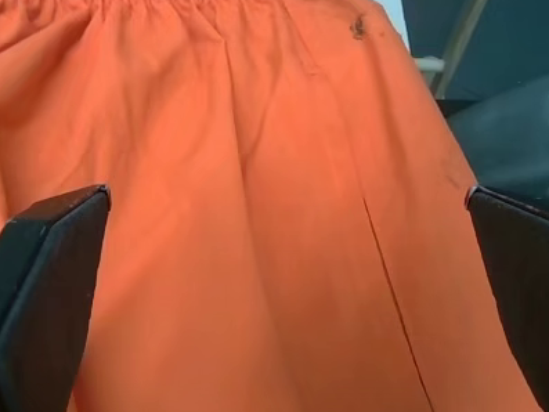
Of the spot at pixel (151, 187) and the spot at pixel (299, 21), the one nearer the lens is the spot at pixel (151, 187).
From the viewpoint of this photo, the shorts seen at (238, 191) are 17cm away.
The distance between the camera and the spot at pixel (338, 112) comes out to 19cm.
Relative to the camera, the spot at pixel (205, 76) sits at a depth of 19cm.
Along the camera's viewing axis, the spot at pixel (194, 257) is 16cm out.
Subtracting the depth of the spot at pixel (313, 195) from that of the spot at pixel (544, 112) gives 19cm.
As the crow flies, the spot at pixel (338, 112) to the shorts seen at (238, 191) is 5cm.
